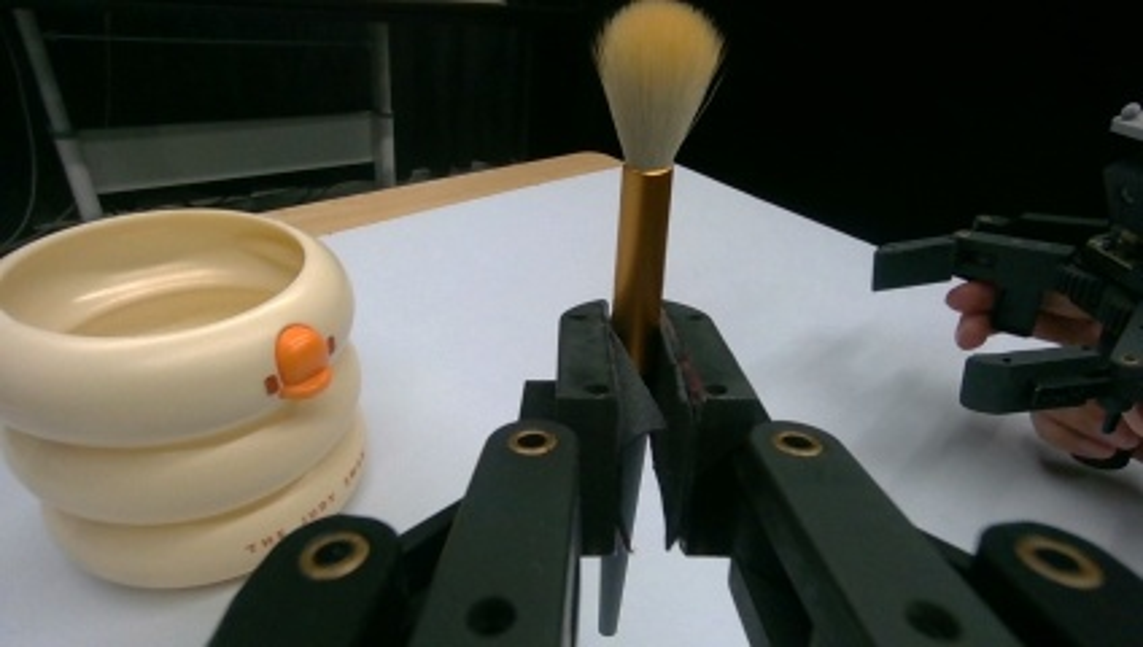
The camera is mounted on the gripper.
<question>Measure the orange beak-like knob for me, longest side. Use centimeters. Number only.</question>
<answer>2.1</answer>
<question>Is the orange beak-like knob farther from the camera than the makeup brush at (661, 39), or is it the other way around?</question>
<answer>orange beak-like knob</answer>
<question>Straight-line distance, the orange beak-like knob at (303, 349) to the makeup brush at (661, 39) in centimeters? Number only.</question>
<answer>13.3</answer>
